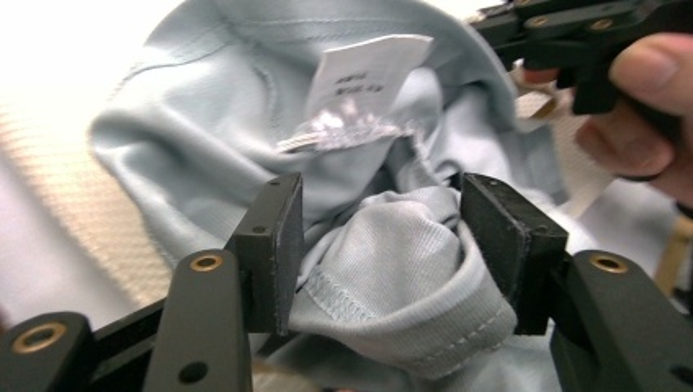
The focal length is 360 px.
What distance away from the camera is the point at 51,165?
6.65 inches

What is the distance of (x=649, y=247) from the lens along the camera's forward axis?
0.225 meters

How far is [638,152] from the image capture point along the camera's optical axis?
0.165m

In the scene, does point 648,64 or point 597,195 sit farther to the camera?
point 597,195

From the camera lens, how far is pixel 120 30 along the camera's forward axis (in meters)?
0.224

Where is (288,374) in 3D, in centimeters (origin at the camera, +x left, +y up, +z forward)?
(2.3, -7.0, 13.9)

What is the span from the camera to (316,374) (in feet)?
0.444

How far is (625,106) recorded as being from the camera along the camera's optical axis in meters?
0.164

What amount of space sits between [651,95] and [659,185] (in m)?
0.075

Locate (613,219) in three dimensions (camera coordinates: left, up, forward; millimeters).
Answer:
(-174, -15, 230)

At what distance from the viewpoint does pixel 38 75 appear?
0.193 metres

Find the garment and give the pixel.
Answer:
(393, 270)

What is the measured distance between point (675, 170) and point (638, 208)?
0.083 metres

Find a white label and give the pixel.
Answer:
(365, 69)

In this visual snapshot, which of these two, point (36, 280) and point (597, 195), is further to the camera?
point (597, 195)

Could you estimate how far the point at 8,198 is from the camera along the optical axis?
158 mm

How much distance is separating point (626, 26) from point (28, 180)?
257 mm

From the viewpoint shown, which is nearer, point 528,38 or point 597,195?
point 528,38

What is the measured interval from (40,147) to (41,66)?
0.059 meters
